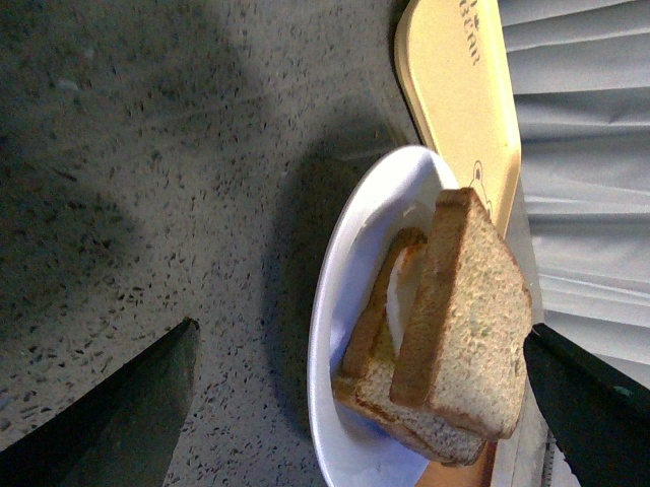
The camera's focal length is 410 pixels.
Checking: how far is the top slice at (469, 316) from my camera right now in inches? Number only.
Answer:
8
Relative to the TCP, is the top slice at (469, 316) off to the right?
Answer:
Yes.
